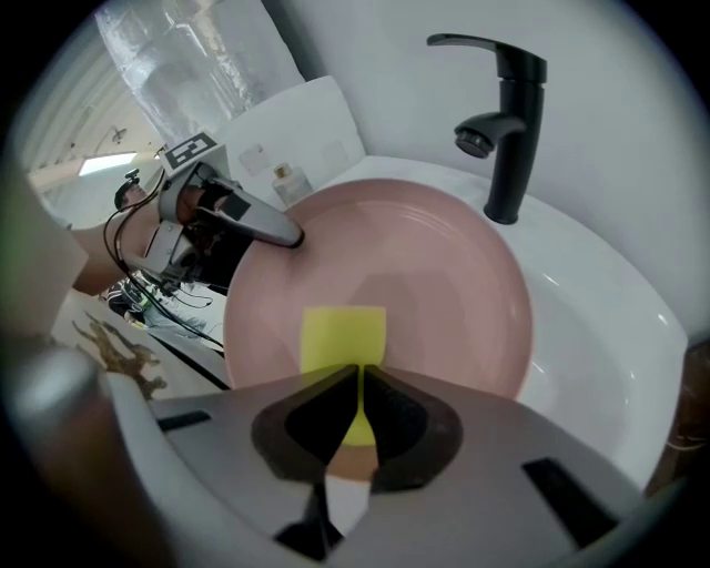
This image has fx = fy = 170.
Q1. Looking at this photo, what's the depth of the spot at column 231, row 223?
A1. 11.9 cm

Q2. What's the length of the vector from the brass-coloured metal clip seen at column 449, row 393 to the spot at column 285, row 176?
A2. not in view

